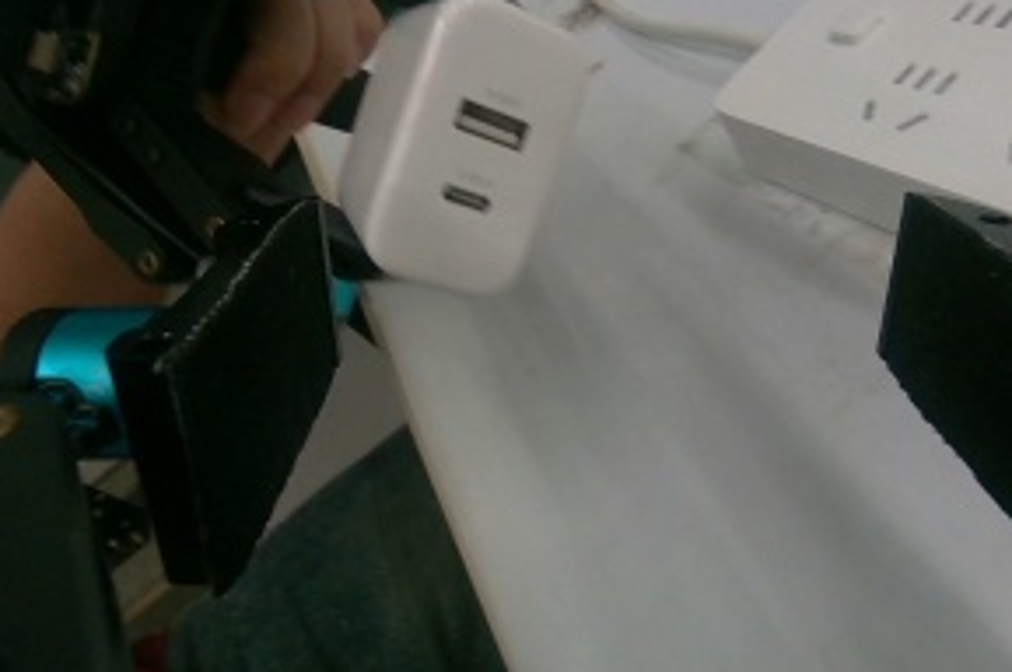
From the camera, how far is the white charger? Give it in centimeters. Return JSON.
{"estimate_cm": 15.2}
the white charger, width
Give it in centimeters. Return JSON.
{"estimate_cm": 4.3}
